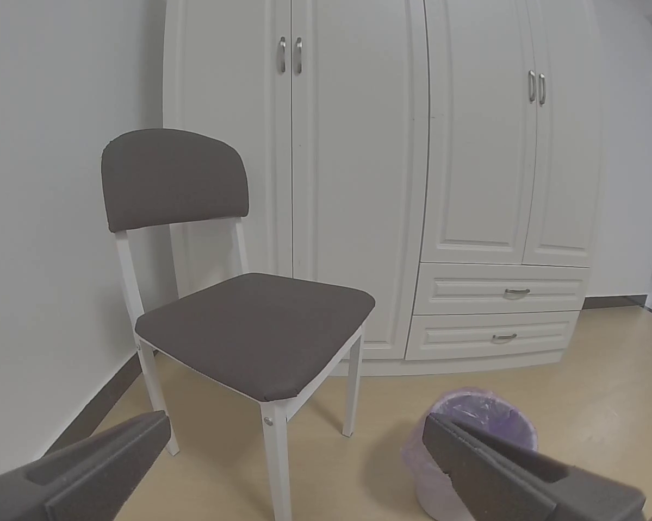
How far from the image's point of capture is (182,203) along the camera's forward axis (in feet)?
1.820

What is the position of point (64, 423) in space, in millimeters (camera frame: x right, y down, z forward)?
(-701, 438, 492)

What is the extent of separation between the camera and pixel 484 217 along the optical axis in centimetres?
85.3

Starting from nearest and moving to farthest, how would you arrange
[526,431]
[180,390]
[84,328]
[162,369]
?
[526,431] < [84,328] < [180,390] < [162,369]

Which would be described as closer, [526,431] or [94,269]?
[526,431]

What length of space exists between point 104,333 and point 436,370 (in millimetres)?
1188

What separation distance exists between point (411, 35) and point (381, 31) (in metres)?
0.090

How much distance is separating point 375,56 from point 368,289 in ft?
2.311

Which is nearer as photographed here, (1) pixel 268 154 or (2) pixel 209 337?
(2) pixel 209 337

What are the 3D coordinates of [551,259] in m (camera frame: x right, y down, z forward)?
(0.838, -0.015, 0.898)

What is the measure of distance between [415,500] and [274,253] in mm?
773

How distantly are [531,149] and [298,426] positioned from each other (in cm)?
115.0

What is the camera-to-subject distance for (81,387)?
58.7 cm

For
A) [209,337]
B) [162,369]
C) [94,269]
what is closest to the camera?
[209,337]

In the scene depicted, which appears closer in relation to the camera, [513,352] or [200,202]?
[200,202]

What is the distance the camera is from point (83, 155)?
0.634m

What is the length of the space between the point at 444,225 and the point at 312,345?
63.6 cm

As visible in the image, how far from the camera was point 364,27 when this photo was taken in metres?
0.690

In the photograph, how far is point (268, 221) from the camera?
2.724ft

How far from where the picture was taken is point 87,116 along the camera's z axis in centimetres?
62.4

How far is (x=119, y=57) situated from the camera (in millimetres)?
716

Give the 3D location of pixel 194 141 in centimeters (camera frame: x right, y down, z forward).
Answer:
(-29.4, -27.8, 58.0)

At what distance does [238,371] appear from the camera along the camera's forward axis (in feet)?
1.101
